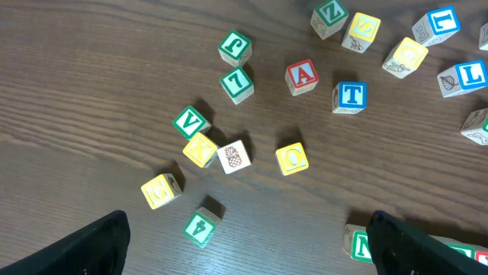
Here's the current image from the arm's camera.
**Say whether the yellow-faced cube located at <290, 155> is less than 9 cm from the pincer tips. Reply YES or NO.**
NO

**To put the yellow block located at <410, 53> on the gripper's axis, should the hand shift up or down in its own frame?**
up

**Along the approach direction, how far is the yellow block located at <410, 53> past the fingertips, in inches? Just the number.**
8.7

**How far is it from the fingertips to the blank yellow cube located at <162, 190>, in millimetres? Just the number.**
209

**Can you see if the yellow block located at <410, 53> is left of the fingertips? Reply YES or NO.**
NO

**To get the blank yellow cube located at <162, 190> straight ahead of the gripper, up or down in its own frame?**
down

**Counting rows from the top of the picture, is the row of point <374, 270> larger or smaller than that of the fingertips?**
larger

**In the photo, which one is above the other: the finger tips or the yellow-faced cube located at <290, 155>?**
the yellow-faced cube located at <290, 155>

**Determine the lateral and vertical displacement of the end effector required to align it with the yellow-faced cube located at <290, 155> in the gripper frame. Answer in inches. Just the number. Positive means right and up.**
(2.0, -2.6)

